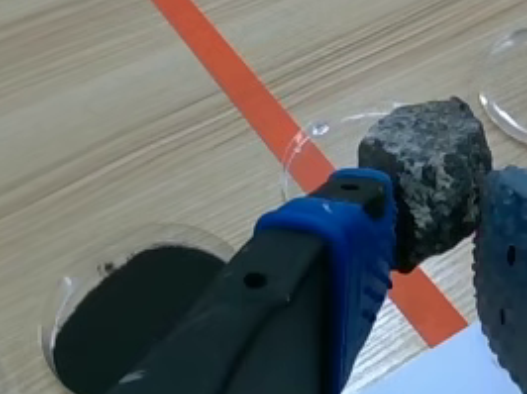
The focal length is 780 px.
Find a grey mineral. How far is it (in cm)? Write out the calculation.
Location: (424, 173)
Edge pixels: (407, 105), (456, 246)
Span in the image = √((456 − 407)² + (246 − 105)²) = 149 px
True span ≈ 3.2 cm
Distance = focal length × true span / span in the image = 780 × 3.2 / 149 = 16.8 cm
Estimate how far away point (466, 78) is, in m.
0.419
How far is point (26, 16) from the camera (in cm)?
46.1
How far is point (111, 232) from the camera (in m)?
0.359
